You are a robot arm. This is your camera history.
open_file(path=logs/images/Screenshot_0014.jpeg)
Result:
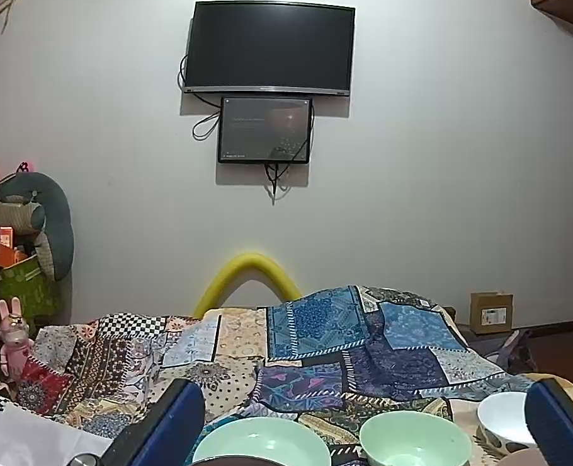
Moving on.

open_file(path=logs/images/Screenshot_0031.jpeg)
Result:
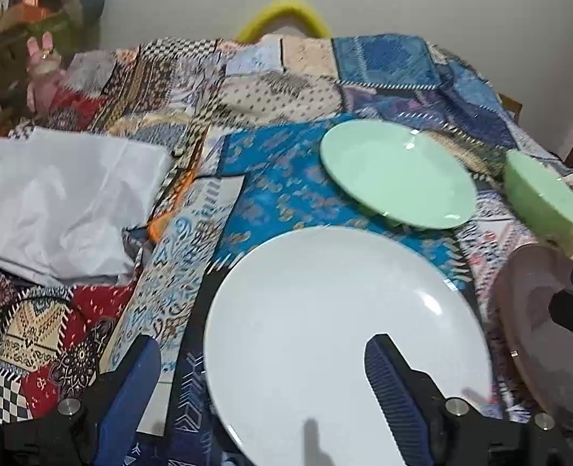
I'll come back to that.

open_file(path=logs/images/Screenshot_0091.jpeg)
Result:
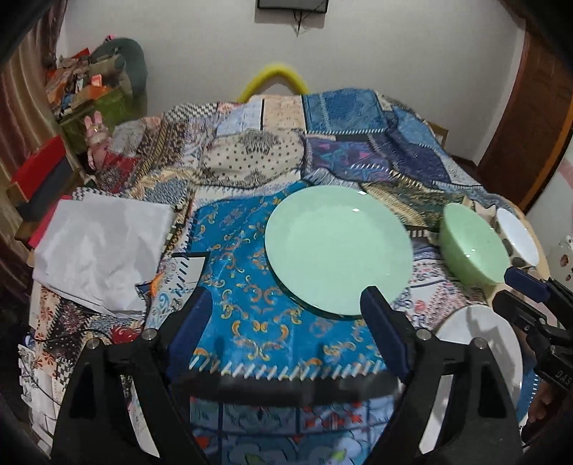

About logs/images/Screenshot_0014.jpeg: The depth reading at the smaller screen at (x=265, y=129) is 1.62 metres.
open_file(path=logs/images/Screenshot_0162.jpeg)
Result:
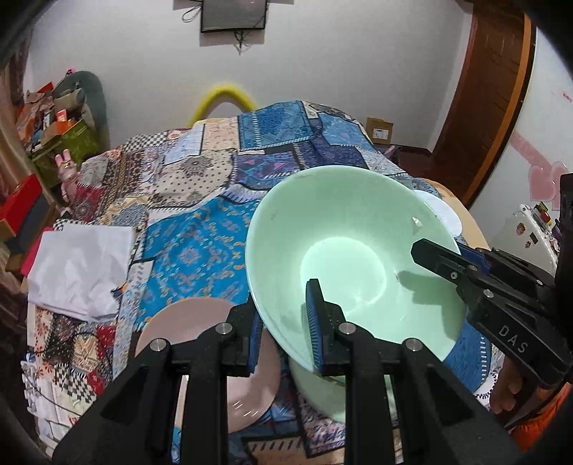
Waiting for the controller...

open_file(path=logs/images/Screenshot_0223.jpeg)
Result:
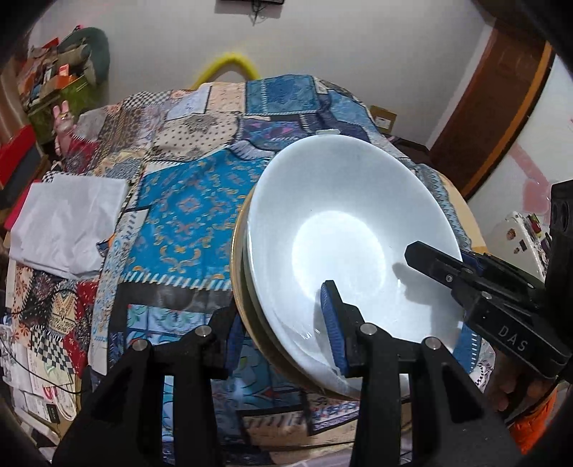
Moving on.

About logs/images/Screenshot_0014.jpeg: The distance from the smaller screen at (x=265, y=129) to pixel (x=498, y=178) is 1.21 metres.
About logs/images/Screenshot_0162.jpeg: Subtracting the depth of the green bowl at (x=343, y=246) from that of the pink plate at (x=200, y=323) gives 0.05 metres.
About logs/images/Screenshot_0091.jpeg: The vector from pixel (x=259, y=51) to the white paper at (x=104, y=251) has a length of 1.33 metres.
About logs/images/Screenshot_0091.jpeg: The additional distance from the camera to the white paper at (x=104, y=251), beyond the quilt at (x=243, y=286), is 0.15 metres.
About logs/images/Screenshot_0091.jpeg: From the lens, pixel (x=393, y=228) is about 0.27 metres away.
